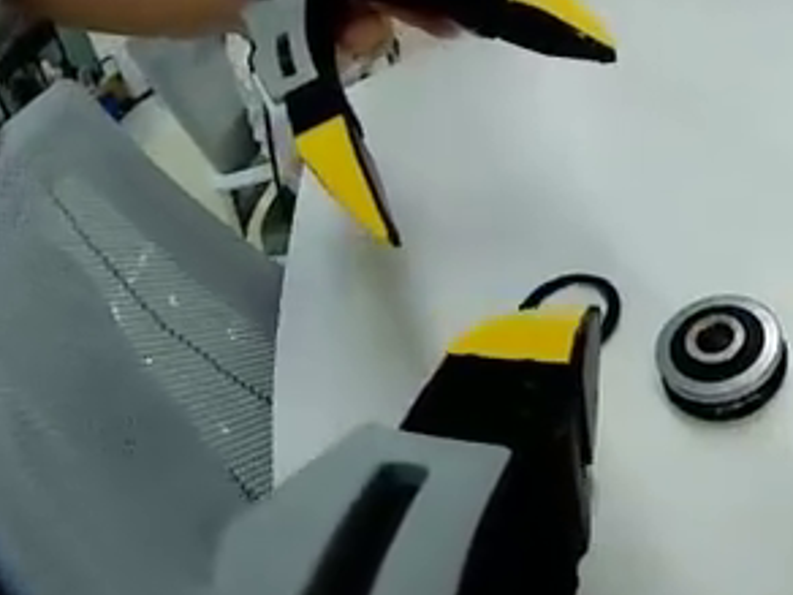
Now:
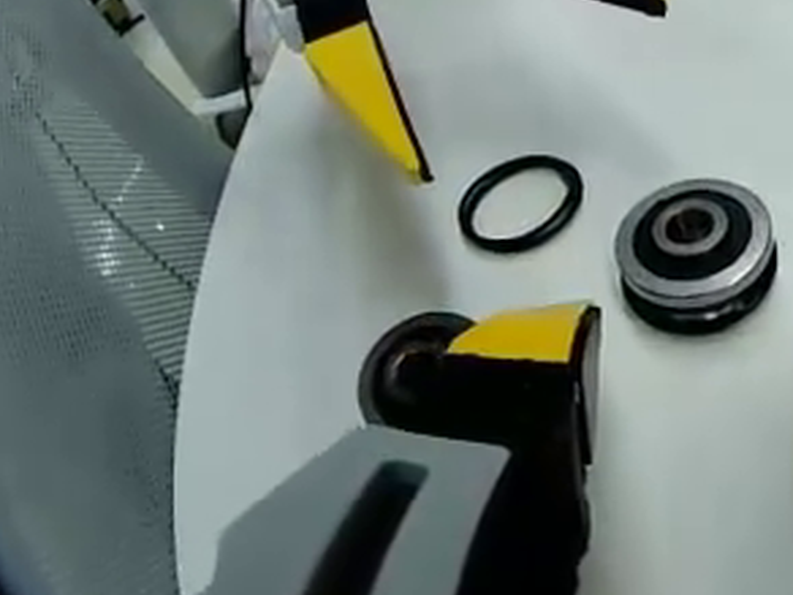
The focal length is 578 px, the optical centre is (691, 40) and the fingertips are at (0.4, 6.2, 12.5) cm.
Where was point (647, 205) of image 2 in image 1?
[680, 319]
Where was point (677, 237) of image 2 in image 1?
[706, 347]
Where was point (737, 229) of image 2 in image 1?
[753, 337]
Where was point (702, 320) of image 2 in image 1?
[728, 410]
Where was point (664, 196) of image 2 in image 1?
[693, 312]
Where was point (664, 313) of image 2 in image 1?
[695, 406]
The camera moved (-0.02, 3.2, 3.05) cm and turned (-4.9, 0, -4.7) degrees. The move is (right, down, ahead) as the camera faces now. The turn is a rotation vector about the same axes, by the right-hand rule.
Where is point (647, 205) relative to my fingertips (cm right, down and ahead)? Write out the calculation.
In image 1: (680, 319)
Lens distortion: too large to triangulate
Estimated depth ≈ 15.7 cm
Right of the camera = (x − centre x) × depth ÷ focal length = (647 − 691) × 15.7 ÷ 578 = -1.2 cm
Down from the camera = (y − centre y) × depth ÷ focal length = (205 − 40) × 15.7 ÷ 578 = 4.5 cm
Offset = (right, down, depth) − fingertips = (-1.2, 4.5, 15.7) − (0.4, 6.2, 12.5) = (-1.6, -1.7, 3.2) cm
Would closing now pinch that exact spot? no
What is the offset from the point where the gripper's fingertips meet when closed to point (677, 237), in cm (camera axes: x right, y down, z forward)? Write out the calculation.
In image 1: (706, 347)
Lens distortion: too large to triangulate
Estimated depth ≈ 14.4 cm
Right of the camera ≈ -0.4 cm
Down from the camera ≈ 5.1 cm
Offset = (right, down, depth) − fingertips = (-0.4, 5.1, 14.4) − (0.4, 6.2, 12.5) = (-0.8, -1.1, 1.9) cm
Would closing now pinch that exact spot? no
